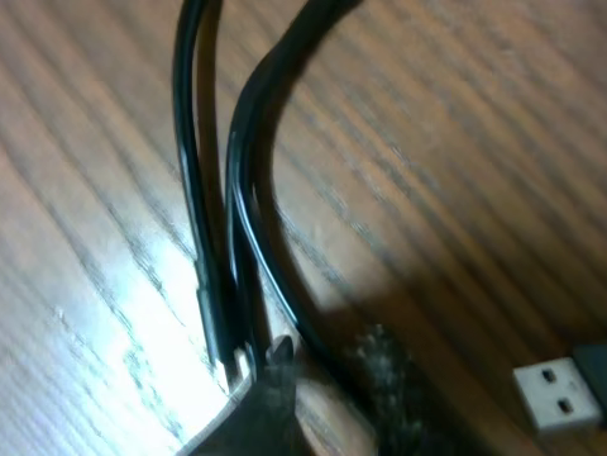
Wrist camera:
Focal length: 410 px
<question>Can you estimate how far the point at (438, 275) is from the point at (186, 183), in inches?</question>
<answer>2.5</answer>
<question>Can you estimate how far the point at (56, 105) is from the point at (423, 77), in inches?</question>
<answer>3.7</answer>
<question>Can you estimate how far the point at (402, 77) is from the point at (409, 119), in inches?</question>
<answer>0.4</answer>
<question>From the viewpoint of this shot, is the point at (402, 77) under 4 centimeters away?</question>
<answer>no</answer>
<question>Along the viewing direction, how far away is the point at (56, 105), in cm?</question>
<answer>11.1</answer>
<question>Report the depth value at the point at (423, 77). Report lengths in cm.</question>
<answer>9.0</answer>
